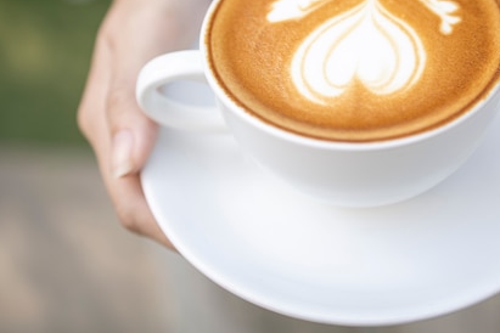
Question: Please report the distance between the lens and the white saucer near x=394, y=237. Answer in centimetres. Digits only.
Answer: 40.9

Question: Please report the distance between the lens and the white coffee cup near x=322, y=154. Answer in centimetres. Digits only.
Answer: 37.8

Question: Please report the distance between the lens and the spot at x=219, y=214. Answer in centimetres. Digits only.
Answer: 41.2

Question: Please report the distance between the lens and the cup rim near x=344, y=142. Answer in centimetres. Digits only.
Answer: 37.6

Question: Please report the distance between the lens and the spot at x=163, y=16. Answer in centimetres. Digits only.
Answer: 46.8

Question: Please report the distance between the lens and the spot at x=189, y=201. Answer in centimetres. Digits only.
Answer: 41.4

